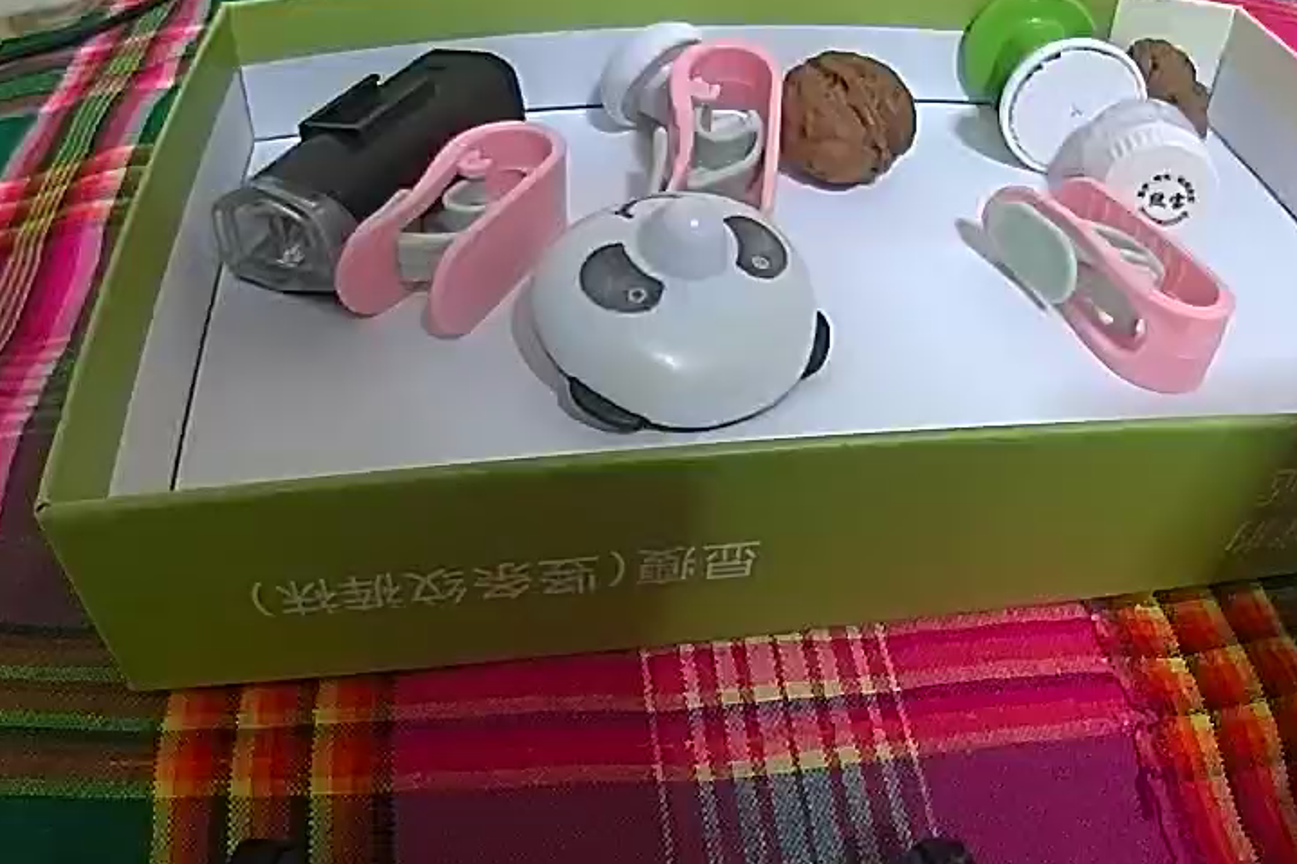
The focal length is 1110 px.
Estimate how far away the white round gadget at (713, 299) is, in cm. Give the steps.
True size: about 4.1 cm
Edges: (555, 361), (803, 264)
Size in the image = sqrt((803 - 555)^2 + (361 - 264)^2) = 266 px
Distance = focal length * true size / size in the image = 1110 * 4.1 / 266 = 17.1 cm
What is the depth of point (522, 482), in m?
0.115
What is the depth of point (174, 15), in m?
0.284
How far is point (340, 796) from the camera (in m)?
0.129
